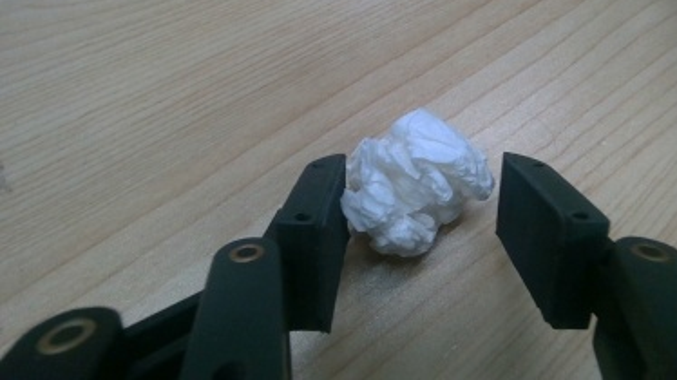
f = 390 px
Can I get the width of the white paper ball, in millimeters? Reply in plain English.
31 millimeters, roughly.

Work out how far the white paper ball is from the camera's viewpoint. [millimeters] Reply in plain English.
87 millimeters from the camera.

